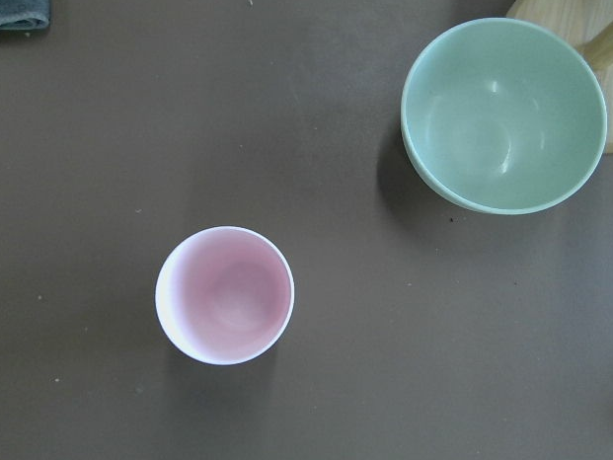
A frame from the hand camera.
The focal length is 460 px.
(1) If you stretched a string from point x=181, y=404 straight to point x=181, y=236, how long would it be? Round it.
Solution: 12 centimeters
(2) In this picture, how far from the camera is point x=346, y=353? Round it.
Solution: 33 centimeters
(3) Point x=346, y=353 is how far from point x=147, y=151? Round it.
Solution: 21 centimeters
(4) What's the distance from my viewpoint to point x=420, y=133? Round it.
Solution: 33 centimeters
